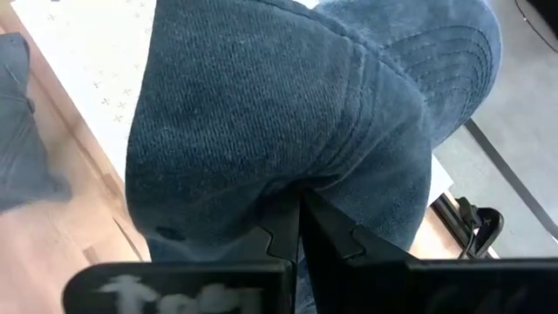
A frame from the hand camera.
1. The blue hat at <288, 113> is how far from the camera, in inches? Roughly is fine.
4 in
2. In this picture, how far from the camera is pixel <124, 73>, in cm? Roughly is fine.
24 cm
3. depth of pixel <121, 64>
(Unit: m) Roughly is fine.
0.24 m
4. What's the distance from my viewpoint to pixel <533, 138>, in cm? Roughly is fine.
163 cm
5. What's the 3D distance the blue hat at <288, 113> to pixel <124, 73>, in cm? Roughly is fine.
21 cm
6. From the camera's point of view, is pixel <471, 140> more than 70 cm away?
Yep
